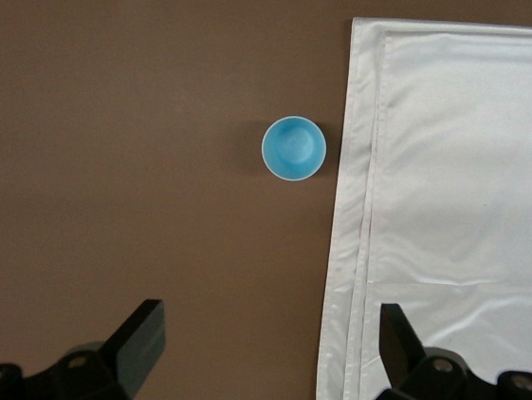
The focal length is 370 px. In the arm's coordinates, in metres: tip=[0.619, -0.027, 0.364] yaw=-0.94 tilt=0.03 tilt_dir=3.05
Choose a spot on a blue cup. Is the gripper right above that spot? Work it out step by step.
Blue cup: pixel (294, 145)
Going straight down, the gripper lands at: (294, 195)
Error right in the picture ≈ 0.001 m
Error up in the picture ≈ 0.071 m
Picture right, in the arm's axes = (cos(yaw), sin(yaw)) = (cos(-0.94), sin(-0.94)) = (0.590, -0.808)
Picture up, in the arm's axes = (-sin(yaw), cos(yaw)) = (0.808, 0.590)
Move = error right · picture right + error up · picture up = 0.001 · (0.590, -0.808) + 0.071 · (0.808, 0.590) = (0.058, 0.041) m
New position = tip + move = (0.619, -0.027) + (0.058, 0.041) = (0.677, 0.014) m
Length of the move = √(0.058² + 0.041²) = 0.071 m
Lined up (within 0.02 m)? 0.071 ≥ 0.02, so no
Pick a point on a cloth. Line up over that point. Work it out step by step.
Cloth: pixel (465, 219)
Going straight down, the gripper lands at: (294, 195)
Error right in the picture ≈ 0.245 m
Error up in the picture ≈ -0.038 m
Picture right, in the arm's axes = (cos(yaw), sin(yaw)) = (cos(-0.94), sin(-0.94)) = (0.590, -0.808)
Picture up, in the arm's axes = (-sin(yaw), cos(yaw)) = (0.808, 0.590)
Move = error right · picture right + error up · picture up = 0.245 · (0.590, -0.808) + (-0.038) · (0.808, 0.590) = (0.114, -0.220) m
New position = tip + move = (0.619, -0.027) + (0.114, -0.220) = (0.733, -0.247) m
Length of the move = √(0.114² + (-0.220)²) = 0.248 m
Lined up before the move (within 0.02 m)? 0.248 ≥ 0.02, so no
